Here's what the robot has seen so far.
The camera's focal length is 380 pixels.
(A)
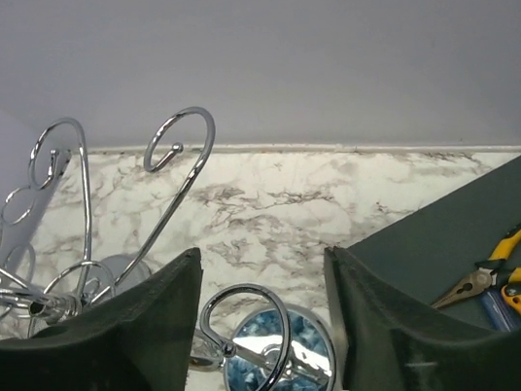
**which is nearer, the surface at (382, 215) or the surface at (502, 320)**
the surface at (502, 320)

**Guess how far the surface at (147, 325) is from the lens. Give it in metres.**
0.090 meters

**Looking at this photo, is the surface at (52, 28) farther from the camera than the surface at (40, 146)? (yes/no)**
no

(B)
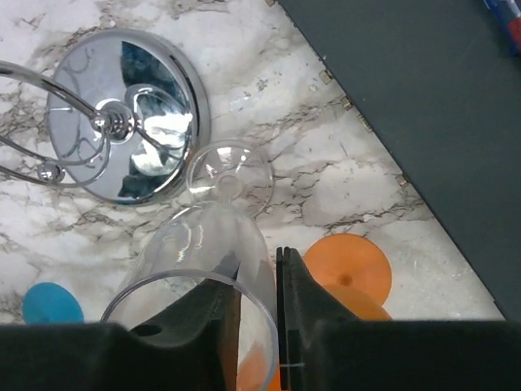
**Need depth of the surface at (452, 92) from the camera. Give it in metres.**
0.229 meters

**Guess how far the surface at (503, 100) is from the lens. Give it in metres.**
0.222 meters

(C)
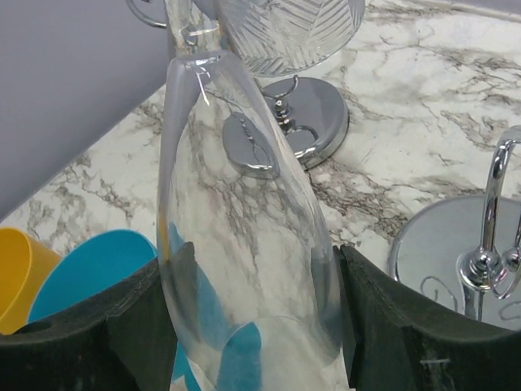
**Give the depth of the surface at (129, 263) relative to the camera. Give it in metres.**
0.244 meters

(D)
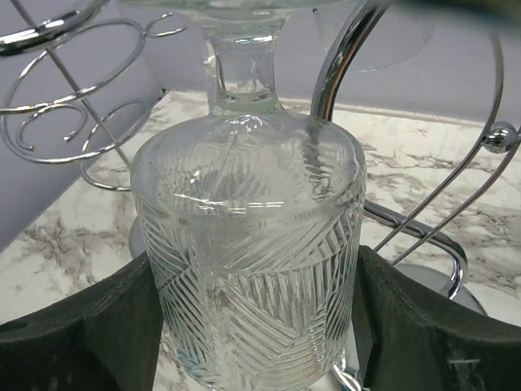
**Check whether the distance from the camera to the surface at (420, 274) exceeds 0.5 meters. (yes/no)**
no

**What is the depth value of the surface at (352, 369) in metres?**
0.313 meters

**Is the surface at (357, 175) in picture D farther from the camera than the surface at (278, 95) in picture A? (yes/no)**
no

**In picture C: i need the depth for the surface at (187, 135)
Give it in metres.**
0.096 meters

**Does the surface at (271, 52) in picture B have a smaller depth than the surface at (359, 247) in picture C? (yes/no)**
yes

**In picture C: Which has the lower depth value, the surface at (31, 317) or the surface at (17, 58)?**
the surface at (31, 317)

